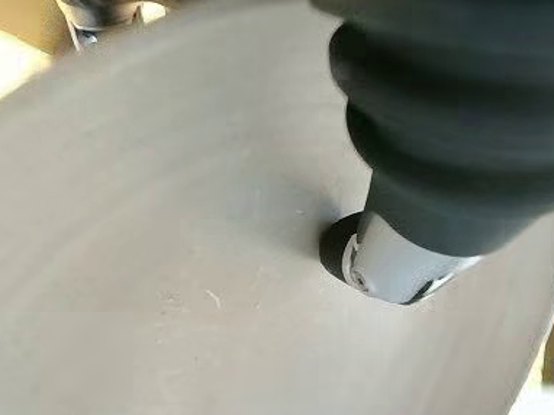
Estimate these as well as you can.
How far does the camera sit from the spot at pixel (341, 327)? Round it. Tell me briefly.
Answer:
Approximately 0.14 m.
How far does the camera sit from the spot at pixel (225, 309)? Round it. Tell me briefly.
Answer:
Approximately 0.11 m.
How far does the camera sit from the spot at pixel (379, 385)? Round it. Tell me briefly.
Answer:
Approximately 0.16 m.
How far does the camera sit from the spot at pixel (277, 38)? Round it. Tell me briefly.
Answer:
Approximately 0.07 m.
